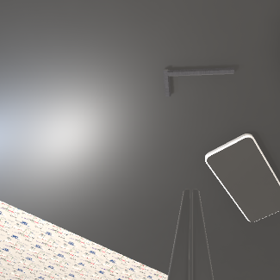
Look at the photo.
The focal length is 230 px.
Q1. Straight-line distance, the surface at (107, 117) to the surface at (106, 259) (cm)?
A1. 175.6 cm

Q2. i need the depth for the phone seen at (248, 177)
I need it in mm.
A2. 324 mm

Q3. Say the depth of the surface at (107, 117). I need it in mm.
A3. 323 mm

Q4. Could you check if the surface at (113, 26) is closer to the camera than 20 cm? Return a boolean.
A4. false

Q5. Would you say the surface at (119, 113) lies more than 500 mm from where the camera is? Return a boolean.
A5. false

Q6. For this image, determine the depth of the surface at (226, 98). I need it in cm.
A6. 27.8 cm

